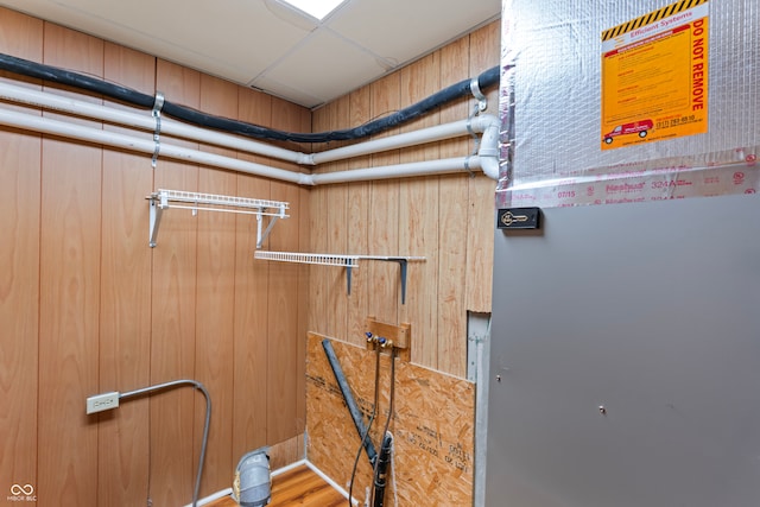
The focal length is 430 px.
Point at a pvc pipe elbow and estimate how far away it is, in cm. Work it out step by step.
Pixel: (489, 147)
Edges: (489, 115), (491, 178)
Apparent span = sqrt((491 - 489)**2 + (178 - 115)**2) = 63 px
Physical span ~ 25.3 cm
Depth = focal length * physical span / apparent span = 430 * 25.3 / 63 = 172.7 cm
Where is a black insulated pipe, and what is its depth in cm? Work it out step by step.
Pixel: (349, 399)
Edges: (324, 338), (374, 462)
Apparent span = sqrt((374 - 324)**2 + (462 - 338)**2) = 134 px
Physical span ~ 73.5 cm
Depth = focal length * physical span / apparent span = 430 * 73.5 / 134 = 235.9 cm
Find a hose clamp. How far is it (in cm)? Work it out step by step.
Pixel: (158, 126)
Edges: (154, 168), (159, 92)
Apparent span = sqrt((159 - 154)**2 + (168 - 92)**2) = 76 px
Physical span ~ 36.5 cm
Depth = focal length * physical span / apparent span = 430 * 36.5 / 76 = 206.5 cm
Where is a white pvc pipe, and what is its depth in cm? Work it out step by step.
Pixel: (409, 139)
Edges: (311, 158), (496, 120)
Apparent span = sqrt((496 - 311)**2 + (158 - 120)**2) = 189 px
Physical span ~ 86.9 cm
Depth = focal length * physical span / apparent span = 430 * 86.9 / 189 = 197.7 cm
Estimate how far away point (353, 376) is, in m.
2.376
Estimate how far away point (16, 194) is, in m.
1.781
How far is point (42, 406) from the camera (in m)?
1.848
